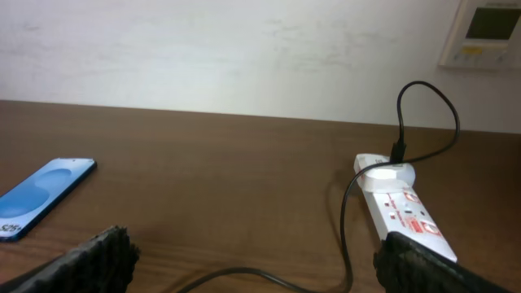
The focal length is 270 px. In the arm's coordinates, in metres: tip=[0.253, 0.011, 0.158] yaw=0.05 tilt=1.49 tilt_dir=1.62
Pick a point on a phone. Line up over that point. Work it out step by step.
Phone: at (29, 200)
Going straight down, the gripper lands: below the image
Gap right in the image: about -0.293 m
Gap up in the image: about 0.194 m
Image right, in the arm's axes = (cos(yaw), sin(yaw)) = (cos(0.05), sin(0.05)) = (0.999, 0.050)
Image up, in the arm's axes = (-sin(yaw), cos(yaw)) = (-0.050, 0.999)
Move = gap right * image right + gap up * image up = -0.293 * (0.999, 0.050) + 0.194 * (-0.050, 0.999) = (-0.302, 0.179) m
New position = tip + move = (0.253, 0.011) + (-0.302, 0.179) = (-0.049, 0.190) m
Length of the move = sqrt((-0.302)^2 + 0.179^2) = 0.351 m
Lined up before the move (within 0.02 m)? 0.351 >= 0.02, so no
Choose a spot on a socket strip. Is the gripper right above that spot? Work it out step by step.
Socket strip: at (400, 215)
Going straight down, the gripper lands: below the image
Gap right in the image: about 0.175 m
Gap up in the image: about 0.169 m
Image right, in the arm's axes = (cos(yaw), sin(yaw)) = (cos(0.05), sin(0.05)) = (0.999, 0.050)
Image up, in the arm's axes = (-sin(yaw), cos(yaw)) = (-0.050, 0.999)
Move = gap right * image right + gap up * image up = 0.175 * (0.999, 0.050) + 0.169 * (-0.050, 0.999) = (0.166, 0.178) m
New position = tip + move = (0.253, 0.011) + (0.166, 0.178) = (0.419, 0.189) m
Length of the move = sqrt(0.166^2 + 0.178^2) = 0.243 m
Lined up (within 0.02 m)? 0.243 >= 0.02, so no
